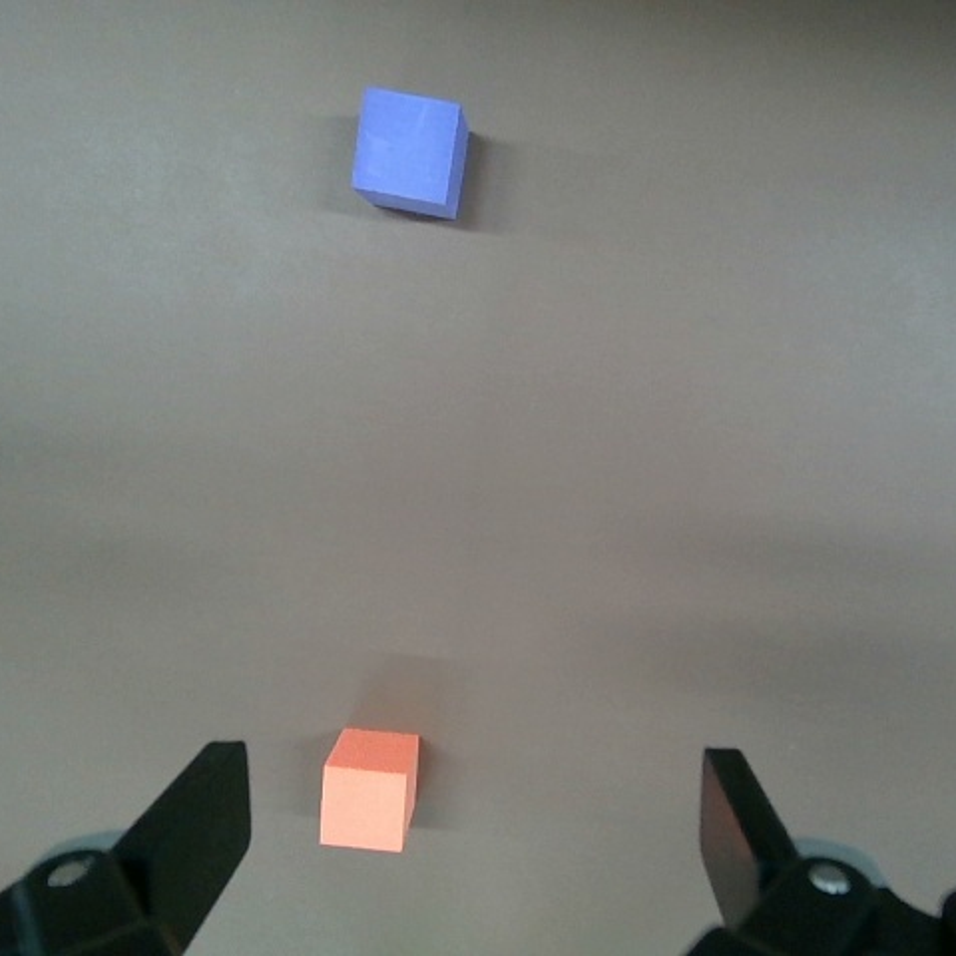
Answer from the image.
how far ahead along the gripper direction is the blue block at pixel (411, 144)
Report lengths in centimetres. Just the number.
33.5
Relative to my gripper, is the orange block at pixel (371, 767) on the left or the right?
left
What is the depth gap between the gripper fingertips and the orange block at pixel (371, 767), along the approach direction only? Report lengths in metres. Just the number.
0.373
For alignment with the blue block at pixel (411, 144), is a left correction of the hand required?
yes
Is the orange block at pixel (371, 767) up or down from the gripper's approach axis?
down
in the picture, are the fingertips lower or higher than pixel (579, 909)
higher
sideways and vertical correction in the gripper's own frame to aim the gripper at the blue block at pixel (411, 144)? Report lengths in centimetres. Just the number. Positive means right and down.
[-6.0, -22.9]
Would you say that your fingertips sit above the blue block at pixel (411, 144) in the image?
no
